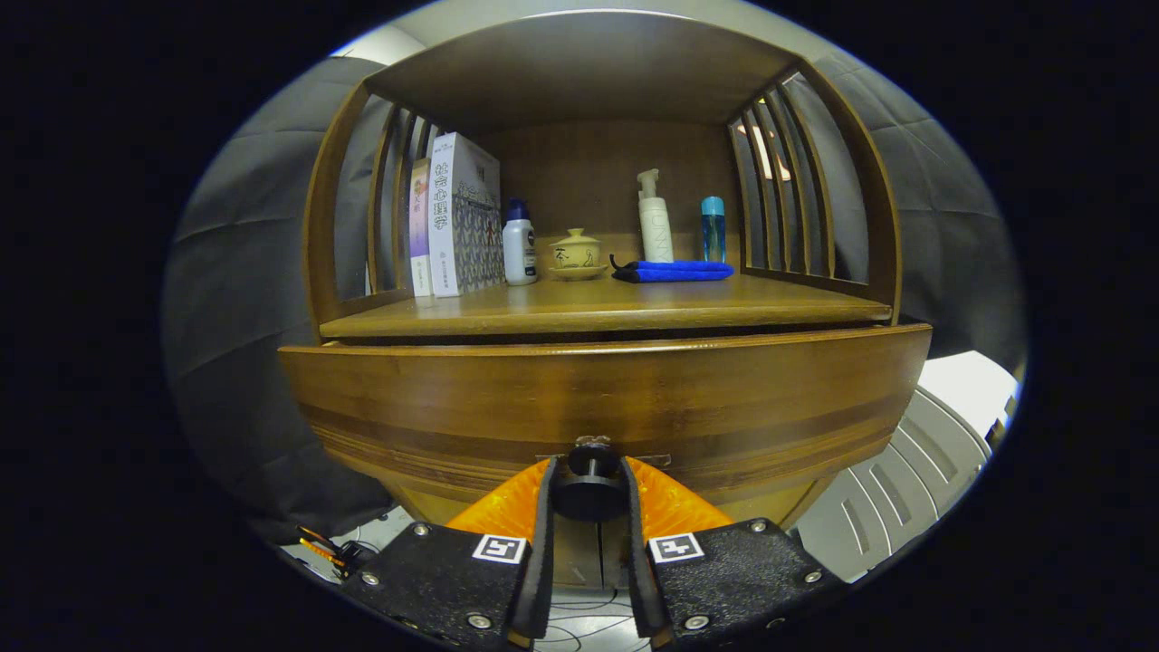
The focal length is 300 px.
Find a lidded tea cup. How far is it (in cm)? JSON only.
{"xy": [577, 253], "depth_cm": 37.8}
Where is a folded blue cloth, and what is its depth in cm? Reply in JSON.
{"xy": [674, 271], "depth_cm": 33.6}
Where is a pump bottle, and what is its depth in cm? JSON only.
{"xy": [654, 222], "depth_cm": 39.5}
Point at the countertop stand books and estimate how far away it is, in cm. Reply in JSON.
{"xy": [458, 216], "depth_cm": 30.3}
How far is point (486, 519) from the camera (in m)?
0.080
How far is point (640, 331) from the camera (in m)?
0.181
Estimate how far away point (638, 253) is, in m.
0.488
